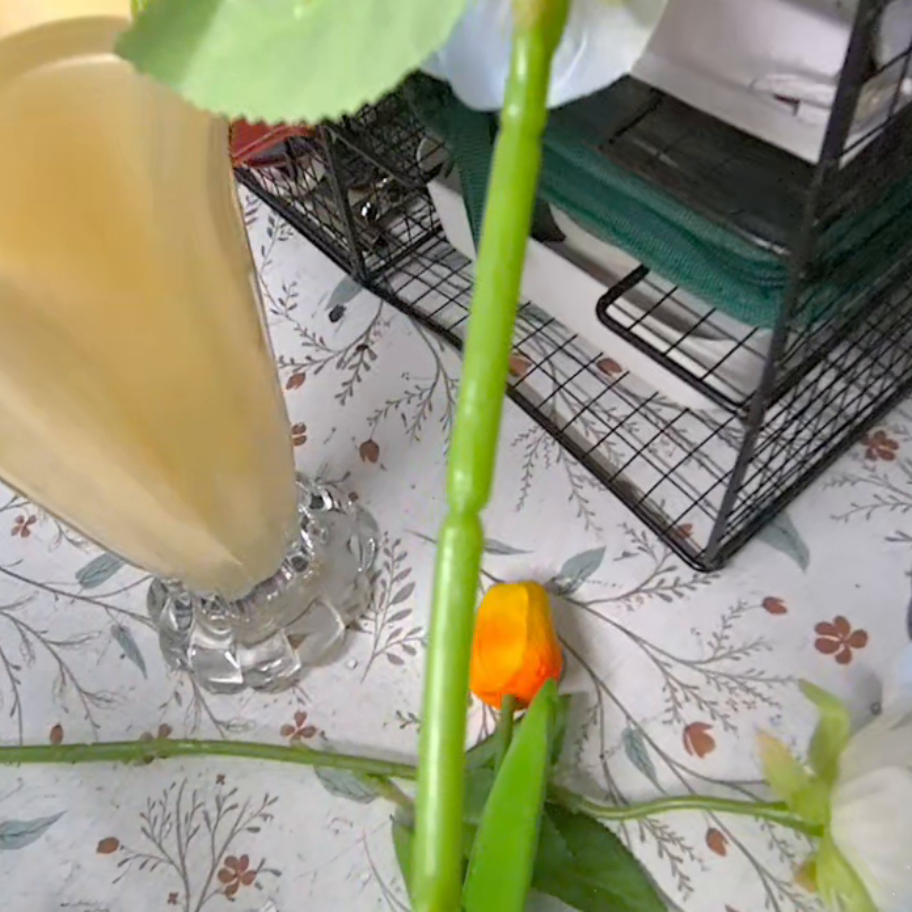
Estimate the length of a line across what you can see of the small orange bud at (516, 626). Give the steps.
True size ~ 3.7 cm
Edges: (516, 583), (516, 699)
Size in pixels = 699 - 583 = 116 px
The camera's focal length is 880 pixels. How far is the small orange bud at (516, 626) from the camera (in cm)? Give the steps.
Depth = focal length * true size / size in pixels = 880 * 3.7 / 116 = 28.1 cm
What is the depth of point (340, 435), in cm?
38.9
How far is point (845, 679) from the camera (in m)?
0.297
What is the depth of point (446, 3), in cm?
8.9
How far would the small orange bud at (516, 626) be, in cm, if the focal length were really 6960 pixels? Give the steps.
Depth = focal length * true size / size in pixels = 6960 * 3.7 / 116 = 222.0 cm
